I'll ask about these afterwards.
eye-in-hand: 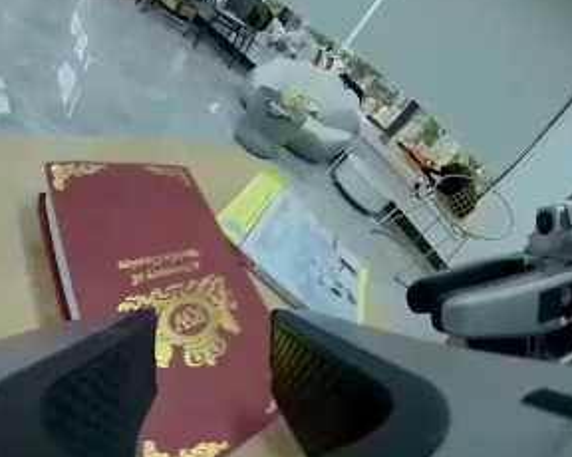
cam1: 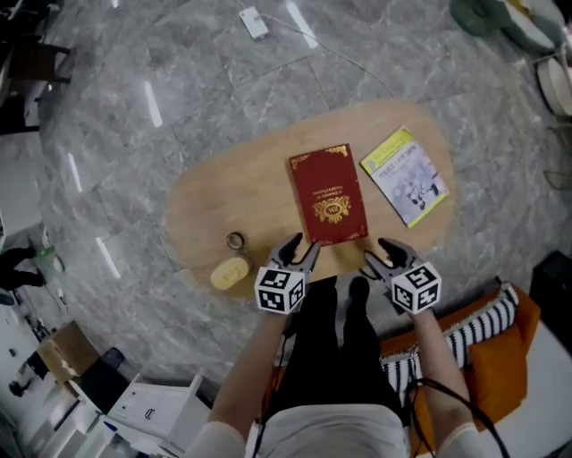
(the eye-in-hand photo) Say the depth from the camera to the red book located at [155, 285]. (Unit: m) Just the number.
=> 0.23
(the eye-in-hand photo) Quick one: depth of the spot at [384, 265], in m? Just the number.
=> 1.79
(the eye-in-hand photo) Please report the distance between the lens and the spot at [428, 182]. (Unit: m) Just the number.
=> 2.17
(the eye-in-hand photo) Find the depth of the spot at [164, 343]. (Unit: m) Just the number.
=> 0.21
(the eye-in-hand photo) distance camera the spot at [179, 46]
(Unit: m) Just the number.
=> 1.97
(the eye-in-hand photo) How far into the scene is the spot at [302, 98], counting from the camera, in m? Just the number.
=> 2.08
